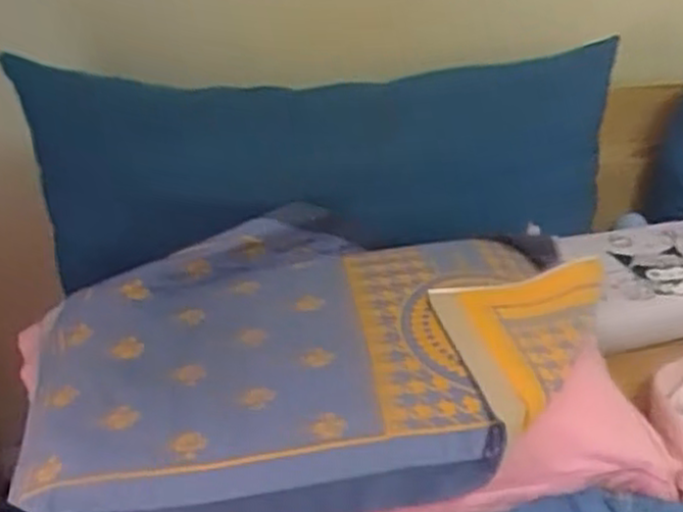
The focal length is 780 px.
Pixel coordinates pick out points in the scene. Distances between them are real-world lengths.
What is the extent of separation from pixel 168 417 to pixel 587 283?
51.7 centimetres

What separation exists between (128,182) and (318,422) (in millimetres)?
530

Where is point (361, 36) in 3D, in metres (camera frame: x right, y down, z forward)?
(0.029, -0.310, 1.092)

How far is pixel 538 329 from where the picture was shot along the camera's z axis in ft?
2.896

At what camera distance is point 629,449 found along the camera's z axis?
80.6 centimetres

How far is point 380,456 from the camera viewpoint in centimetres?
78.4

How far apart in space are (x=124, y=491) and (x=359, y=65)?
2.386 ft

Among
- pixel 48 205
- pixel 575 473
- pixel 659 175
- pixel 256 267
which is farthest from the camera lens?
pixel 659 175

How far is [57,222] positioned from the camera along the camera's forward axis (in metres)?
1.126

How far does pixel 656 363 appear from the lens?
102.7cm

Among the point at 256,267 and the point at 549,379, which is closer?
the point at 549,379

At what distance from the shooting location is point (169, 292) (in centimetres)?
97.9

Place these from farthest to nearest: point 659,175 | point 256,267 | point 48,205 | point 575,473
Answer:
point 659,175 > point 48,205 > point 256,267 > point 575,473

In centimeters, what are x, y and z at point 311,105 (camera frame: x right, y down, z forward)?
(-4.3, -22.2, 114.7)

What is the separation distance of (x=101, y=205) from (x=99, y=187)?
2.8 cm

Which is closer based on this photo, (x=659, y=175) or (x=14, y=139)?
(x=14, y=139)

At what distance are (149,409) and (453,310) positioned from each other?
36.2cm

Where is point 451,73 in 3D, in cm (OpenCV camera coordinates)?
(16.1, -26.7, 112.9)

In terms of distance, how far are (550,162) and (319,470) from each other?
0.696m

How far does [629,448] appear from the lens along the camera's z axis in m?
0.806

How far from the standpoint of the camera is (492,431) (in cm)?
79.3

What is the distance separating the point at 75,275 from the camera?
1133 mm

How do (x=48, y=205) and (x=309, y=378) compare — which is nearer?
(x=309, y=378)
